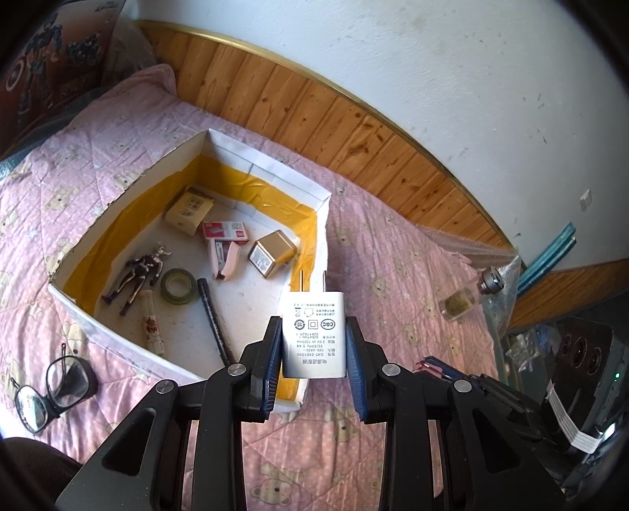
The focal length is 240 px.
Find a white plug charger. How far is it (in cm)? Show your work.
Pixel: (315, 334)
Endpoints: (282, 325), (344, 325)
Apparent size = 344 - 282 = 62 px
Actual size ≈ 2.9 cm
Distance from the camera = focal length · actual size / apparent size = 240 · 2.9 / 62 = 11.2 cm
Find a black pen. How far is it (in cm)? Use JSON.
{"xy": [214, 318], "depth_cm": 27.1}
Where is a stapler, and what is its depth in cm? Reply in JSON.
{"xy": [224, 260], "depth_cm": 31.7}
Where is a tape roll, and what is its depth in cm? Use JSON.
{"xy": [179, 286], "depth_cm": 27.8}
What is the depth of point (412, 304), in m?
0.523
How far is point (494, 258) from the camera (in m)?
0.820
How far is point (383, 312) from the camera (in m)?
0.455
